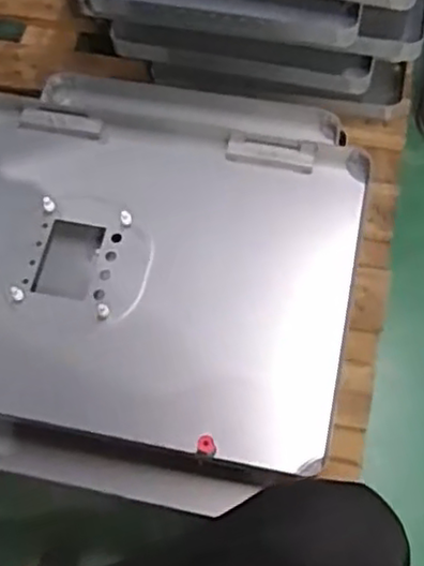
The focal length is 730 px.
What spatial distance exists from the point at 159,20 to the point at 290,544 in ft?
2.257

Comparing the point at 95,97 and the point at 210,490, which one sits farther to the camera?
the point at 95,97

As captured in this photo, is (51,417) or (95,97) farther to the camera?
(95,97)

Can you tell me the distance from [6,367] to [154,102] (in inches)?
14.00

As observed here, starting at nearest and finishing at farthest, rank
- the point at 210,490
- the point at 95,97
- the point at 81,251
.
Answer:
the point at 210,490, the point at 81,251, the point at 95,97

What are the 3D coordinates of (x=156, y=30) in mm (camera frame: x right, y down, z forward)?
(-70, -321, 927)

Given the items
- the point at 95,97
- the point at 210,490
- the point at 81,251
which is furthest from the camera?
the point at 95,97

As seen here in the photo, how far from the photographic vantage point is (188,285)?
2.458 ft

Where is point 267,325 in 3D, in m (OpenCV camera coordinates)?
(0.055, 0.042, 0.721)

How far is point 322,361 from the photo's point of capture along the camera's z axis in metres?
0.695

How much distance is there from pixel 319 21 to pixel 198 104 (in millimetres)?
189

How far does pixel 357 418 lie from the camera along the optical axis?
81.2cm

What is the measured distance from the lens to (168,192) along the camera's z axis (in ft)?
2.580

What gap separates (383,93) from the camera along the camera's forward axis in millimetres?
1032

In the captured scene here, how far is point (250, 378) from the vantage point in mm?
692

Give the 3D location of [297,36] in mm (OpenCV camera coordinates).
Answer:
(105, -301, 886)

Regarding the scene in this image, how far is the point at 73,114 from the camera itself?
0.812 meters

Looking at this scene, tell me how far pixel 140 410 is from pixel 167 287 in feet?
0.443

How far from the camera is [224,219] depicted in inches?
30.57

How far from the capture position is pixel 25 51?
1057 mm

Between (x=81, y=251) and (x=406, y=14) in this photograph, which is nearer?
(x=81, y=251)

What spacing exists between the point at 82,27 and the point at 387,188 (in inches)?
20.43

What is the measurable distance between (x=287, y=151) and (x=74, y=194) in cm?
23.4
